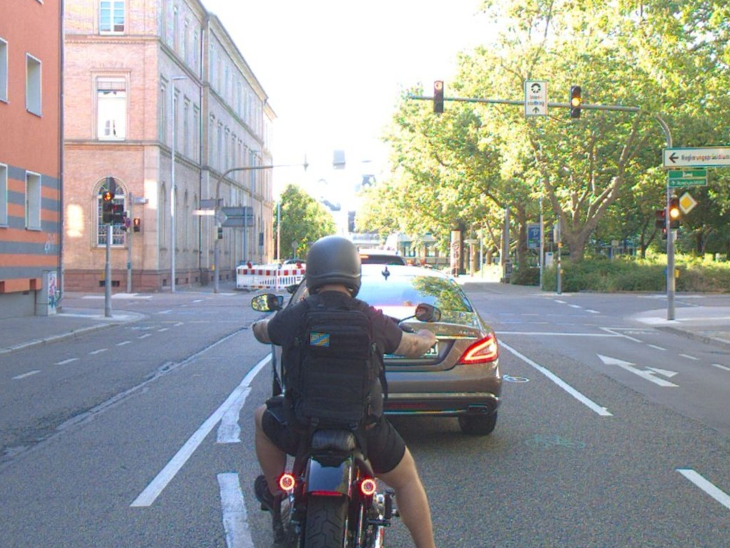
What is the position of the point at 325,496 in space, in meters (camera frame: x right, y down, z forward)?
(-0.15, 0.79, 4.33)

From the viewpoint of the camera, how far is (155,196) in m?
48.3

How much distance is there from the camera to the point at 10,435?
10.5 m

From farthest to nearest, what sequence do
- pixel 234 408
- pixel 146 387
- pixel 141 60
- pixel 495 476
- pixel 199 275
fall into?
pixel 199 275 → pixel 141 60 → pixel 146 387 → pixel 234 408 → pixel 495 476

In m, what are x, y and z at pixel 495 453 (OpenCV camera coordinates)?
(1.03, 1.36, 9.16)

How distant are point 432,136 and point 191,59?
21.5 m

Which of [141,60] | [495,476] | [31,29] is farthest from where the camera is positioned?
[141,60]

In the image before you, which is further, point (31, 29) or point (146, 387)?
point (31, 29)

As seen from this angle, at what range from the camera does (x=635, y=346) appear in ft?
69.3

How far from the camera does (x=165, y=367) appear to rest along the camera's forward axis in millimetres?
16853

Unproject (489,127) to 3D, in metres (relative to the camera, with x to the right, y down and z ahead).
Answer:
(6.27, -7.02, 57.89)

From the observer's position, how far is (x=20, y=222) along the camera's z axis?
2778 centimetres

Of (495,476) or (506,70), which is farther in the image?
(506,70)

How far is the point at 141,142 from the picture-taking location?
1897 inches

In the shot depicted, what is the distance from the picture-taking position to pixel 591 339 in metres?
23.1

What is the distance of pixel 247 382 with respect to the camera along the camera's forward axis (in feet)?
47.6

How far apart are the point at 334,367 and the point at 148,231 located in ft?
145

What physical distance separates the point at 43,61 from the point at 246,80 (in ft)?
164

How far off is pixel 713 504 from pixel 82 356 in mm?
13177

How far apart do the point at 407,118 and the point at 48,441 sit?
65.9 meters

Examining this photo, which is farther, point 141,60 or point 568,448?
point 141,60

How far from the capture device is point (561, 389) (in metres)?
13.7

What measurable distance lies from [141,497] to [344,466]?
326 cm
